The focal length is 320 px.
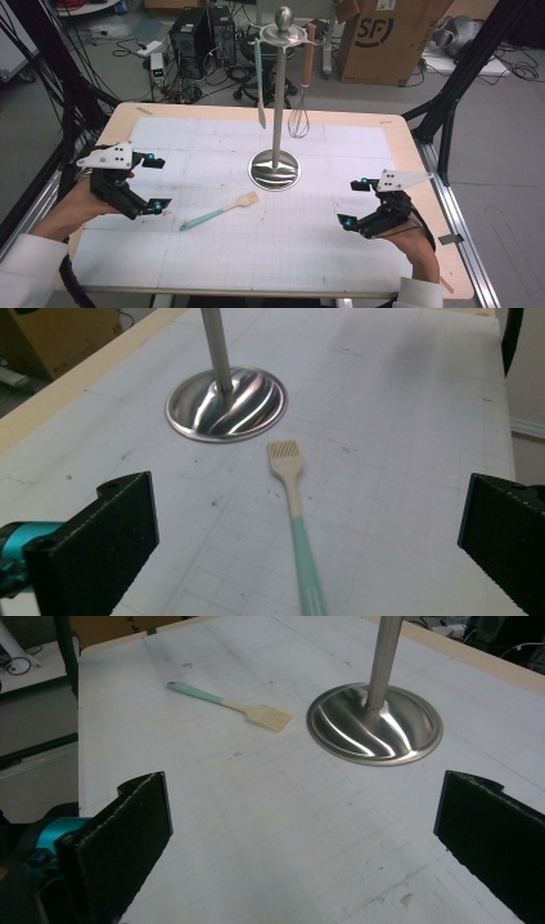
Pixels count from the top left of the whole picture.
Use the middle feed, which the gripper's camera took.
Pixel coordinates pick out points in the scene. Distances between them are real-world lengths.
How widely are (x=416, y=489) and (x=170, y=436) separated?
26.3 centimetres

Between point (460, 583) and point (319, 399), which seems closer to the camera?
point (460, 583)

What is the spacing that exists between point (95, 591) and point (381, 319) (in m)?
0.57

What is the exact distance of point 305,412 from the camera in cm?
37.4

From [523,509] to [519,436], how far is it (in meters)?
1.43

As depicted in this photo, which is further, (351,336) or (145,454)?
(351,336)

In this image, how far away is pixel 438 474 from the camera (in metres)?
0.31

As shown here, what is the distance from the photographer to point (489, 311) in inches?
21.08

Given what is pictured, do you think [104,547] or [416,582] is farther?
[416,582]

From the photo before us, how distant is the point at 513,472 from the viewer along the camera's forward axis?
307 millimetres

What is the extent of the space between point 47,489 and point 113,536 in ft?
0.98

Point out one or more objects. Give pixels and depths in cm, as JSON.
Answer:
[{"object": "brush", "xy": [297, 517], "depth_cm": 27.7}]

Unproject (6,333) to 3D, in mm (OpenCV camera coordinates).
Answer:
(-1144, -553, 1380)

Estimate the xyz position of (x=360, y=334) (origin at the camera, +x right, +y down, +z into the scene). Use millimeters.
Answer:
(135, -195, 487)

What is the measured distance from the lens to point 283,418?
367 mm

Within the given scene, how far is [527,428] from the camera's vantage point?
120.3cm

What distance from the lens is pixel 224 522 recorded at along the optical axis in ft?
0.92

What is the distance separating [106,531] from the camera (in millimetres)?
71
